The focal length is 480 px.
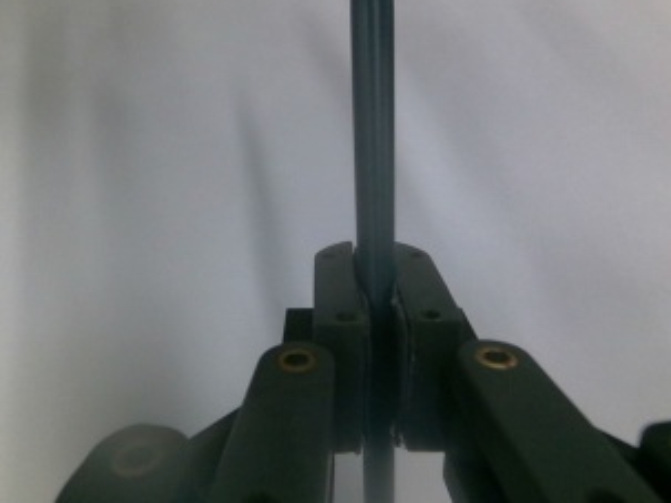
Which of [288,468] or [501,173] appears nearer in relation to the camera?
[288,468]

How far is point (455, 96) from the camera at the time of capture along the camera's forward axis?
220 millimetres

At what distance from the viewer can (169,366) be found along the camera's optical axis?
0.148 m

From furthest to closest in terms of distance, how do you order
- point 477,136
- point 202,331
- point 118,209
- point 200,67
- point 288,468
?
1. point 200,67
2. point 477,136
3. point 118,209
4. point 202,331
5. point 288,468

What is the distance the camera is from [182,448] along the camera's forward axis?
54 mm

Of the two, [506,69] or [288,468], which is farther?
[506,69]

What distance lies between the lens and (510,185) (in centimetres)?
19.1

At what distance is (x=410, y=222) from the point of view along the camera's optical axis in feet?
0.592

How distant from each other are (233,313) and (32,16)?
209 mm

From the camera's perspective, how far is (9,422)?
13.8 cm

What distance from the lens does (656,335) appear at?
0.517 ft

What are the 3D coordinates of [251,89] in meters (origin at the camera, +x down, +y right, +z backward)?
(-0.074, -0.039, -0.219)

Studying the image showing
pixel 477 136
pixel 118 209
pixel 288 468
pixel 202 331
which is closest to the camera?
pixel 288 468

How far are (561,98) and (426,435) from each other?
19.5 centimetres

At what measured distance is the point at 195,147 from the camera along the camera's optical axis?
199mm

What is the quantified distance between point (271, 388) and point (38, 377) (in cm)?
11.9

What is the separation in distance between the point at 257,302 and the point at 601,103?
0.588 ft

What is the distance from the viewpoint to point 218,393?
14.4 cm

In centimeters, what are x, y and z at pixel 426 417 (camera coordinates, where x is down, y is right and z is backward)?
(2.7, 1.5, -7.7)

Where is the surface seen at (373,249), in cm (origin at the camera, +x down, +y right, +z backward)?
(0.0, 0.7, -8.6)

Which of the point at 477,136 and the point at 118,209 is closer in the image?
the point at 118,209

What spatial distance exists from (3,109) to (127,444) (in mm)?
215

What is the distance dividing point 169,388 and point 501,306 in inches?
4.32
